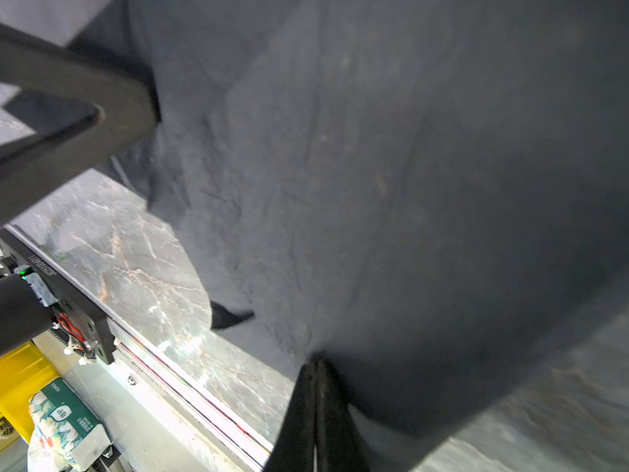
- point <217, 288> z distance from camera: 4.6 inches
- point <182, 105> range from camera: 3.0 inches
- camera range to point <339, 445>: 2.4 inches
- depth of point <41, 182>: 3.0 inches
